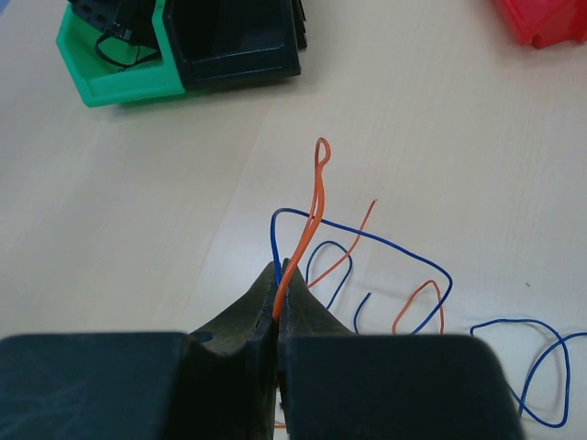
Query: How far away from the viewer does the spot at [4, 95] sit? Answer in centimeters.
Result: 47.5
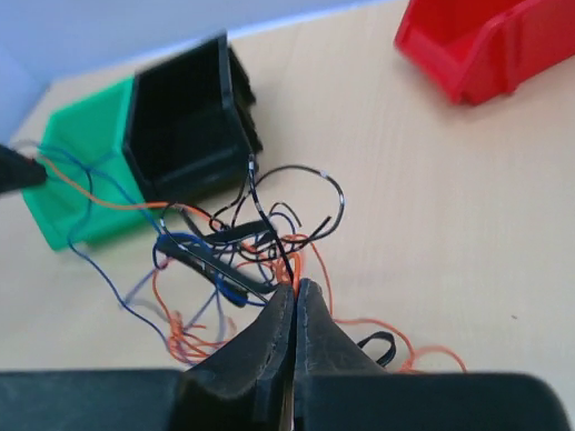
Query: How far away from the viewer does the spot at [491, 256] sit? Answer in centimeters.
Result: 30.6
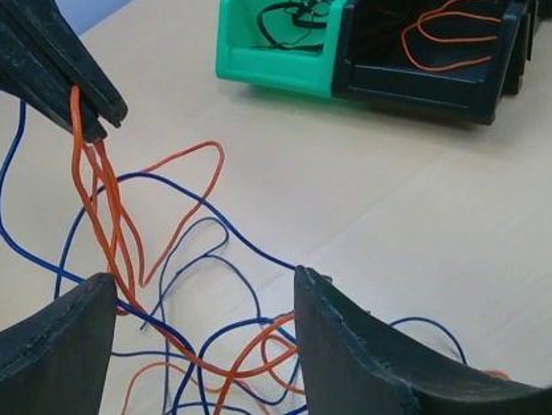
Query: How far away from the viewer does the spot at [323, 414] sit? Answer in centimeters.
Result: 11.0
